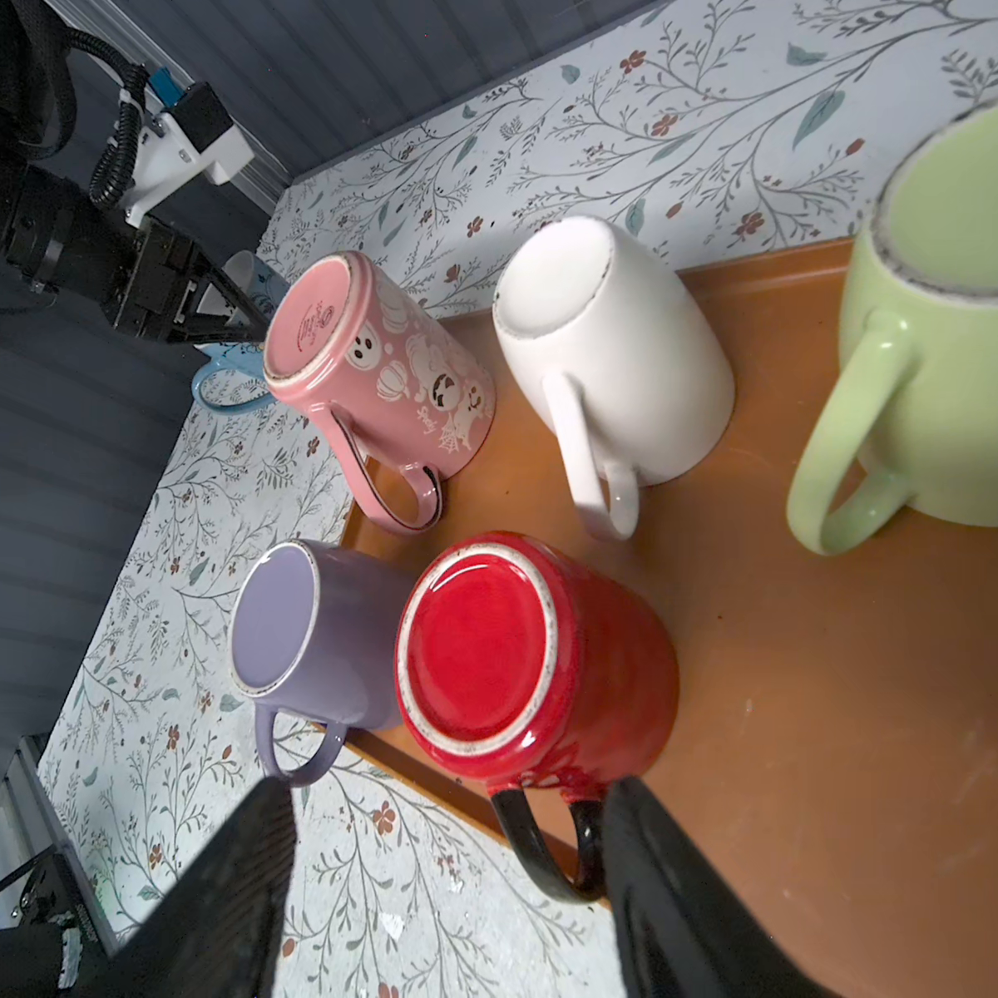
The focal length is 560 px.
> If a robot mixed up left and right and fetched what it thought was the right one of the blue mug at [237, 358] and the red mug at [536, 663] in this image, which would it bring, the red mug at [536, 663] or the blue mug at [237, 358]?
the blue mug
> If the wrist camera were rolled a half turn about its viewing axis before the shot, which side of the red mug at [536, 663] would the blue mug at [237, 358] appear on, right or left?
right
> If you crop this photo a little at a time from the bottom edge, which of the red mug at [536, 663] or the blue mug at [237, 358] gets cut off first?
the red mug
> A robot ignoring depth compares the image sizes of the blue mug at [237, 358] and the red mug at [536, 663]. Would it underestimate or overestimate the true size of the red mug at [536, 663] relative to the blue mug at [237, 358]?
overestimate
